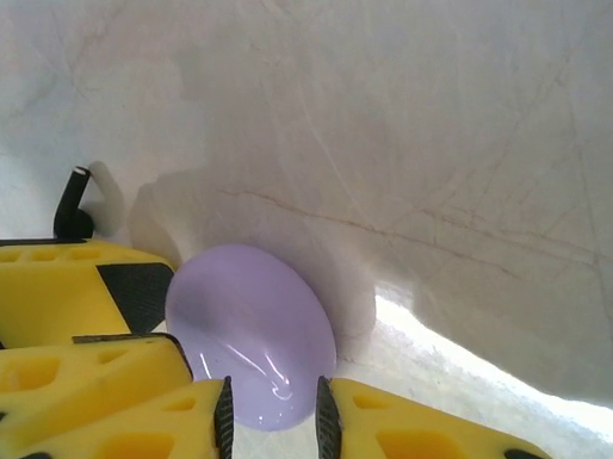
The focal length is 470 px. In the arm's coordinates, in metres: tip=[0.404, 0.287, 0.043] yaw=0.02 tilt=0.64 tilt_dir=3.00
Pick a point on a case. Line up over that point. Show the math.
Case: pixel (253, 335)
Going straight down, the gripper lands at: (319, 358)
Error right in the image ~ -0.015 m
Error up in the image ~ 0.003 m
Image right, in the arm's axes = (cos(yaw), sin(yaw)) = (cos(0.02), sin(0.02)) = (1.000, 0.020)
Image up, in the arm's axes = (-sin(yaw), cos(yaw)) = (-0.020, 1.000)
Move = error right * image right + error up * image up = -0.015 * (1.000, 0.020) + 0.003 * (-0.020, 1.000) = (-0.015, 0.003) m
Goal = tip + move = (0.404, 0.287) + (-0.015, 0.003) = (0.389, 0.290) m
Length of the move = sqrt((-0.015)**2 + 0.003**2) = 0.015 m
Lined up before moving (within 0.02 m)? 0.015 < 0.02, so yes
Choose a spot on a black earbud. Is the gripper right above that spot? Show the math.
Black earbud: pixel (74, 206)
Going straight down, the gripper lands at: (319, 358)
Error right in the image ~ -0.102 m
Error up in the image ~ 0.016 m
Image right, in the arm's axes = (cos(yaw), sin(yaw)) = (cos(0.02), sin(0.02)) = (1.000, 0.020)
Image up, in the arm's axes = (-sin(yaw), cos(yaw)) = (-0.020, 1.000)
Move = error right * image right + error up * image up = -0.102 * (1.000, 0.020) + 0.016 * (-0.020, 1.000) = (-0.102, 0.014) m
Goal = tip + move = (0.404, 0.287) + (-0.102, 0.014) = (0.302, 0.301) m
Length of the move = sqrt((-0.102)**2 + 0.014**2) = 0.103 m
Lined up (within 0.02 m)? 0.103 >= 0.02, so no
